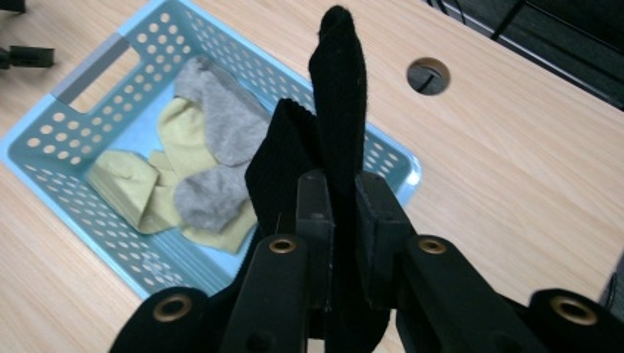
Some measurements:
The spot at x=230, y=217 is 19 mm above the table.
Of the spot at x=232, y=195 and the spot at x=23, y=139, the spot at x=232, y=195 is lower.
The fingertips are 211 mm off the table.
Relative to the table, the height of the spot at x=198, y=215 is 28 mm.
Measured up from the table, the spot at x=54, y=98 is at 81 mm.
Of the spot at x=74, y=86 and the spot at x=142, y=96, the spot at x=74, y=86 is higher.
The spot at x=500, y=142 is 0 mm above the table.
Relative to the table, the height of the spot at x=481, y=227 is 0 mm.
